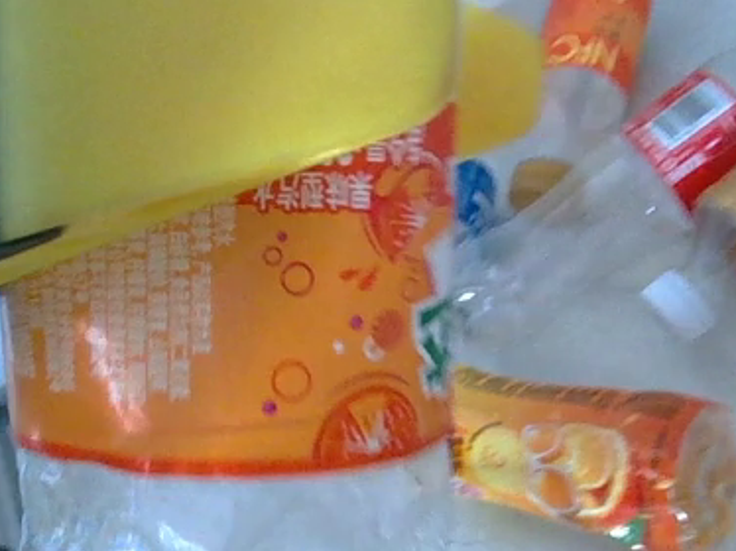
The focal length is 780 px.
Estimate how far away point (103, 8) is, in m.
0.053
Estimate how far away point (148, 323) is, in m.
0.081
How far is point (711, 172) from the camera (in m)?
0.346
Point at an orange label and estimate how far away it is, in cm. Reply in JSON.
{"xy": [241, 325], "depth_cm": 8.0}
